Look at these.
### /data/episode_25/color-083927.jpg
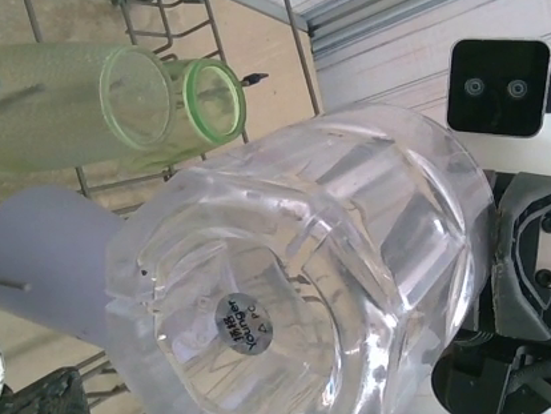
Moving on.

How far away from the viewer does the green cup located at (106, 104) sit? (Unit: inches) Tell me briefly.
Roughly 11.0 inches from the viewpoint.
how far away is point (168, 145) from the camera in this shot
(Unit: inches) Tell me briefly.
Depth: 15.2 inches.
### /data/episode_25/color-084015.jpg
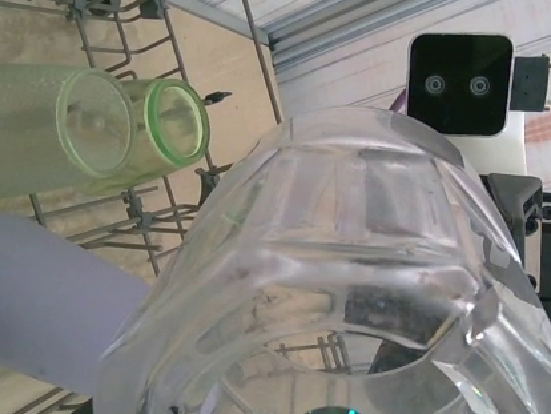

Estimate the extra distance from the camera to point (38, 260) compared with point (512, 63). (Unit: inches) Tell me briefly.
Looks like 3.6 inches.
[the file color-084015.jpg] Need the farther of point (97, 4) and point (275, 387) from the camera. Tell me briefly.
I'd go with point (97, 4).
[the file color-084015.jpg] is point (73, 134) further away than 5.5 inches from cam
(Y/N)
Y.
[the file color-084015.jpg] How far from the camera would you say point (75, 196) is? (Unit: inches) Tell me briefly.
Depth: 17.7 inches.
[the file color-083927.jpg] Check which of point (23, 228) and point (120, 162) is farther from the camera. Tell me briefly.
Point (120, 162) lies farther out.
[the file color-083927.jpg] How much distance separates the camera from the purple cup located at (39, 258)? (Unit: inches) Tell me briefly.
Its depth is about 11.7 inches.
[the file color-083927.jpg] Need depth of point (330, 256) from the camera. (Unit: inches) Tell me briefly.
Somewhere near 4.2 inches.
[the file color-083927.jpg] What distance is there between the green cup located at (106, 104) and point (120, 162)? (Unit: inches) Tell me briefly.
They're about 7.2 inches apart.
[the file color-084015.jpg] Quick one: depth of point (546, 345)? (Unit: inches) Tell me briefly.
2.7 inches from the camera.
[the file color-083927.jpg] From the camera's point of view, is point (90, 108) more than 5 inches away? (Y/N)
Y.
